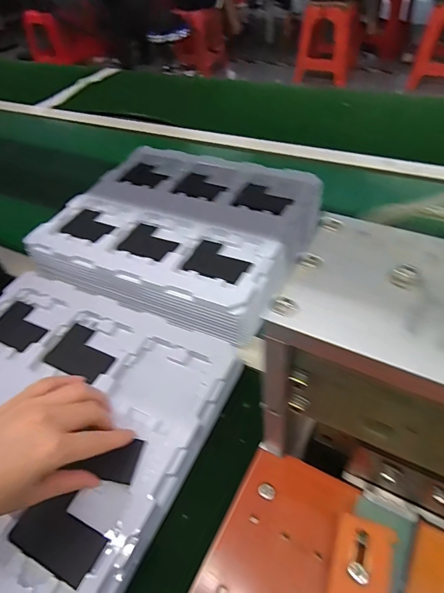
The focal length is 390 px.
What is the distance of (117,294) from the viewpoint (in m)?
0.462

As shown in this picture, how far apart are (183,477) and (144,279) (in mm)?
210

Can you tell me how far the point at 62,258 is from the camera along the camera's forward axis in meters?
0.485

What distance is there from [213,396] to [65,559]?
17.2cm

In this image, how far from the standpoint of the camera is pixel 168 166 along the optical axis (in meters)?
0.617

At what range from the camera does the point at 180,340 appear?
0.425 metres

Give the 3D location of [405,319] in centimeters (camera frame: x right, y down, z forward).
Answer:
(7.3, 0.9, 15.6)

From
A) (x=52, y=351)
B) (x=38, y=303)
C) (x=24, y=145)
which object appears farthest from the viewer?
(x=24, y=145)

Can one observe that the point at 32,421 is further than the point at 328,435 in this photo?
Yes

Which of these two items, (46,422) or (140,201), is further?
(140,201)

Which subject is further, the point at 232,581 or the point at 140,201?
the point at 140,201

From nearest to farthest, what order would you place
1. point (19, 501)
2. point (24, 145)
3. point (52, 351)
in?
point (19, 501), point (52, 351), point (24, 145)

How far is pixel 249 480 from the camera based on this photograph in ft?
0.808

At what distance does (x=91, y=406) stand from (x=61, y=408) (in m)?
0.029

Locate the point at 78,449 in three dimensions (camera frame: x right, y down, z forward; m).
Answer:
(-0.107, 0.114, 0.290)

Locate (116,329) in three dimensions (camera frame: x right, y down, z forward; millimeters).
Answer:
(-120, 37, 446)

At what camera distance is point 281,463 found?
252mm

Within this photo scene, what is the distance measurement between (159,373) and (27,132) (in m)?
0.845

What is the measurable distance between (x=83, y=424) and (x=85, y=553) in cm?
9.9

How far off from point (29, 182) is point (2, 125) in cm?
13.9

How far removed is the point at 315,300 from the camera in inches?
6.61

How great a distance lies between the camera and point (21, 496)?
10.72 inches

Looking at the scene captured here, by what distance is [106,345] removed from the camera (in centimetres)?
43.1
